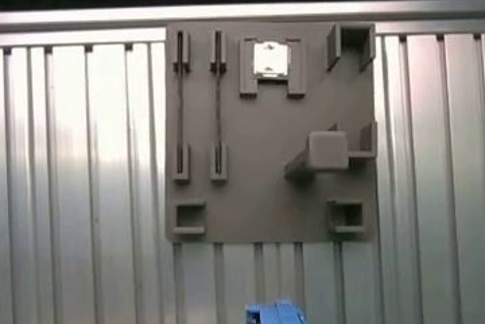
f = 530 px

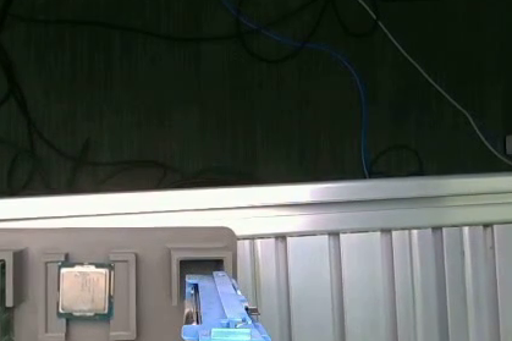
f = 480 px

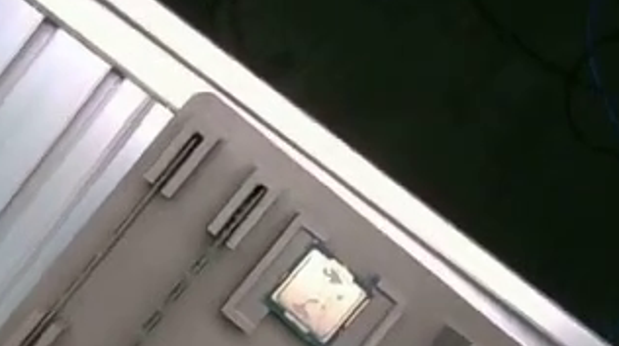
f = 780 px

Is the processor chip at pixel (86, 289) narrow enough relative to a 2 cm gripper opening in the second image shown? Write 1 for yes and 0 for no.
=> 0
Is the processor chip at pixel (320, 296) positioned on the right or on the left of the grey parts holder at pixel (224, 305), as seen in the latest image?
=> right
